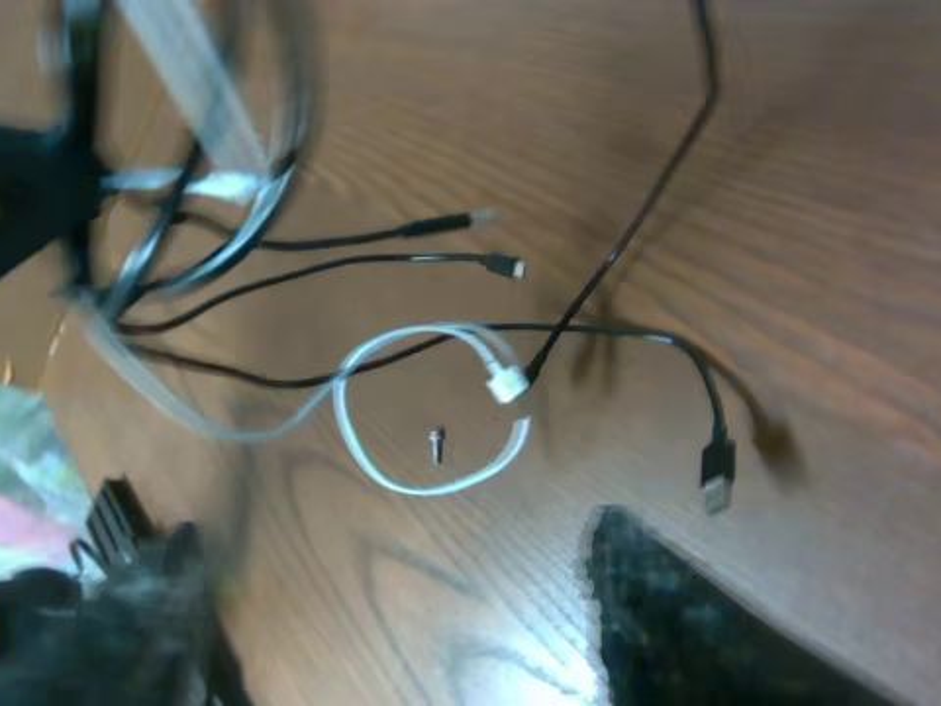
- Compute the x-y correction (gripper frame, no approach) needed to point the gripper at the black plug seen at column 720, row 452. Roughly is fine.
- right: 160 millimetres and down: 101 millimetres
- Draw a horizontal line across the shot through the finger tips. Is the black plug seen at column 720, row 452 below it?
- no
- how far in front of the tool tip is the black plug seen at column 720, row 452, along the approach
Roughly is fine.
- 188 millimetres
